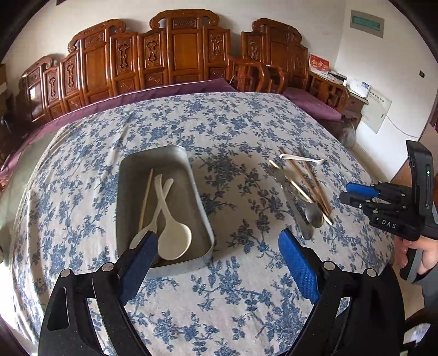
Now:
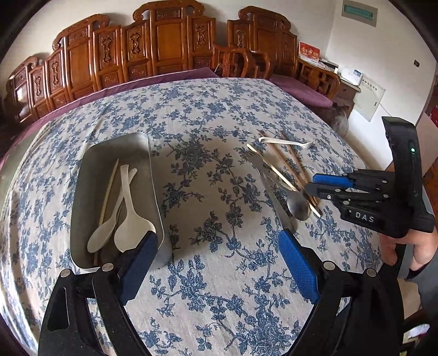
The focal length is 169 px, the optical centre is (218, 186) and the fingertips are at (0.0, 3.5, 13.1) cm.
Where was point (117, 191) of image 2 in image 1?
[155, 198]
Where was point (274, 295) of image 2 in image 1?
[295, 289]
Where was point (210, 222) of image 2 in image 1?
[243, 228]
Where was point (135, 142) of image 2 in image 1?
[172, 154]
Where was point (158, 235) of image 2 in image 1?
[198, 239]
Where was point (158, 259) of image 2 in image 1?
[201, 261]
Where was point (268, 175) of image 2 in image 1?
[289, 188]
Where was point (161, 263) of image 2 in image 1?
[202, 264]
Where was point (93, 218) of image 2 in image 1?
[131, 224]
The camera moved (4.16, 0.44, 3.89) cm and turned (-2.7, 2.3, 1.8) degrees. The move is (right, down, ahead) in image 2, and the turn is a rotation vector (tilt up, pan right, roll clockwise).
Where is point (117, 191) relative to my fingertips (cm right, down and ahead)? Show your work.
In image 1: (155, 198)
Lens distortion: too large to triangulate
Depth by eye ≈ 24.0 cm
Right of the camera ≈ -16.5 cm
Down from the camera ≈ 0.8 cm
Offset = (right, down, depth) - fingertips = (-16.5, 0.8, 24.0) - (0.0, 3.5, 13.1) = (-16.5, -2.7, 10.9) cm
Between the fingers? no
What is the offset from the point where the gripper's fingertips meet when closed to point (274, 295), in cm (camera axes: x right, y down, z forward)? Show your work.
In image 1: (295, 289)
Lens distortion: too large to triangulate
Depth by eye ≈ 16.8 cm
Right of the camera ≈ 6.9 cm
Down from the camera ≈ 13.5 cm
Offset = (right, down, depth) - fingertips = (6.9, 13.5, 16.8) - (0.0, 3.5, 13.1) = (6.9, 10.0, 3.7) cm
Between the fingers? no
